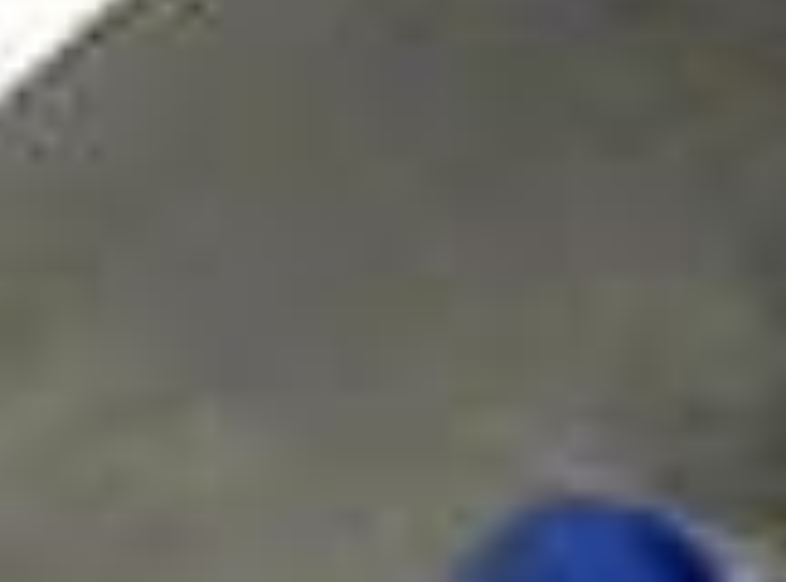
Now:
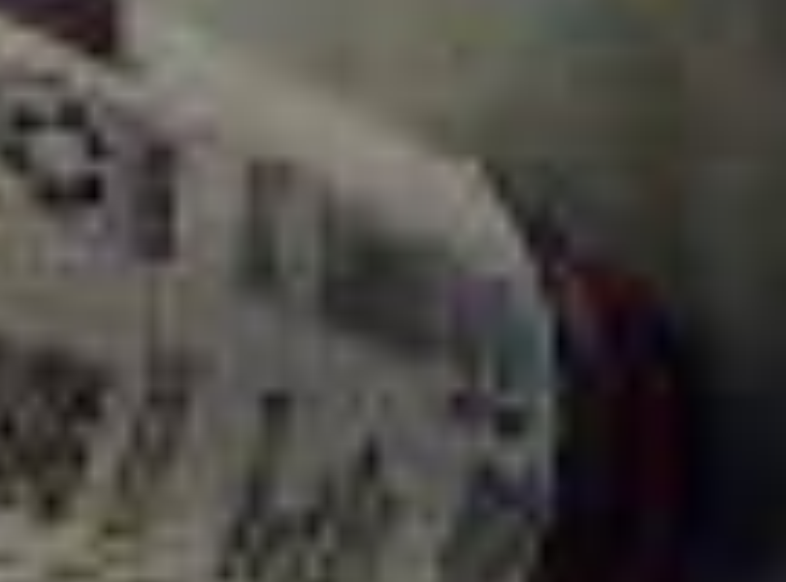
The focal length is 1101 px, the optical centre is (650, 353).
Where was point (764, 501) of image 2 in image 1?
out of view
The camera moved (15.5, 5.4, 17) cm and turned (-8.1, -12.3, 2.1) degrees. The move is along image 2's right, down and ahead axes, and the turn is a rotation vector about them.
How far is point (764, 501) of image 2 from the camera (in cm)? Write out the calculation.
Same point in image 1: out of view, so can't triangulate
Depth by eye ≈ 10.7 cm
